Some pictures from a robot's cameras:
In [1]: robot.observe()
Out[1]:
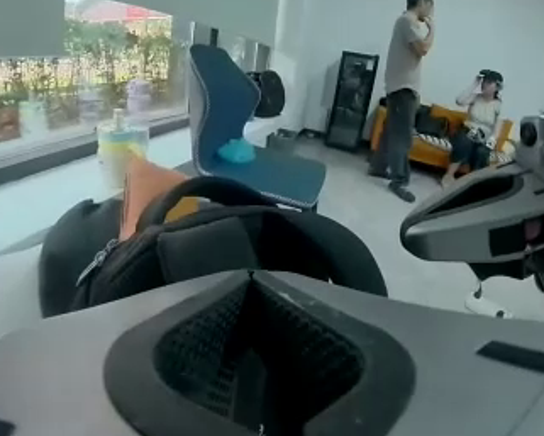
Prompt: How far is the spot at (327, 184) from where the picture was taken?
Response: 197.6 centimetres.

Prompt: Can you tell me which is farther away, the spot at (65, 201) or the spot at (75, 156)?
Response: The spot at (75, 156).

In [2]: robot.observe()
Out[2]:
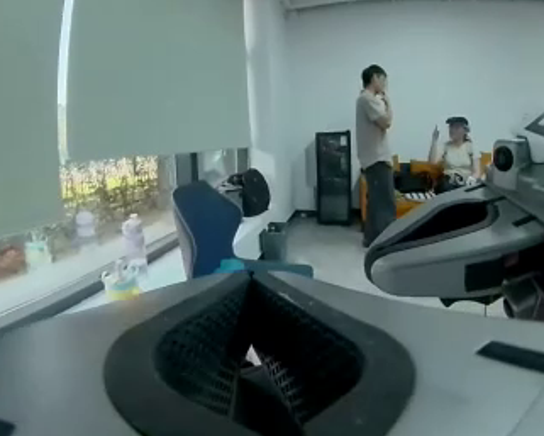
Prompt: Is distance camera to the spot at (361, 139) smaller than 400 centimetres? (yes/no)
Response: Yes.

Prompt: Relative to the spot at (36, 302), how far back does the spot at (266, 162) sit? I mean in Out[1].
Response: 58.7 centimetres.

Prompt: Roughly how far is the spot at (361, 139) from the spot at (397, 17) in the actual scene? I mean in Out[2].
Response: 203.3 centimetres.

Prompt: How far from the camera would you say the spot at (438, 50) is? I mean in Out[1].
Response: 223.1 centimetres.

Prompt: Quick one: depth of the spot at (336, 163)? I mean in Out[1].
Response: 236.4 centimetres.

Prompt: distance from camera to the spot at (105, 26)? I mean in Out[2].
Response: 66.6 centimetres.

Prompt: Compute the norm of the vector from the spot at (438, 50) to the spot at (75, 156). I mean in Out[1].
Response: 343.6 centimetres.

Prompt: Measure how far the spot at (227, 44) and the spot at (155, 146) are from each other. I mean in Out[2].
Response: 117.6 centimetres.

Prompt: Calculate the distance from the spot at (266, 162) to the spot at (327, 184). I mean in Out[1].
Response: 113.2 centimetres.

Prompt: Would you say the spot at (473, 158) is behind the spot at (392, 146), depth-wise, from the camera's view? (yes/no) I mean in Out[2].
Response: No.

